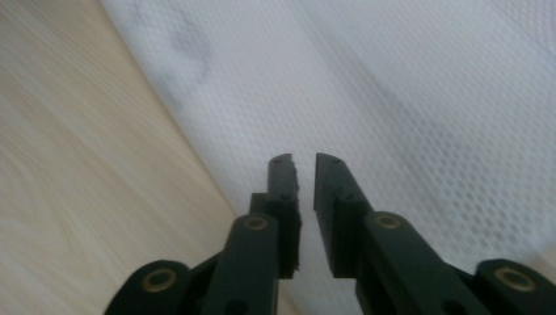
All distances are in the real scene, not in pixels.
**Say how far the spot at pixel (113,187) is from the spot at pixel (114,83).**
63 millimetres

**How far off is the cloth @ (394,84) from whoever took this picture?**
157 millimetres

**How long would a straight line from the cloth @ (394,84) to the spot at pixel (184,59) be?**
122 millimetres

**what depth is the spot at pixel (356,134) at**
153 millimetres

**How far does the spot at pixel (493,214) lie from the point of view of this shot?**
142 millimetres

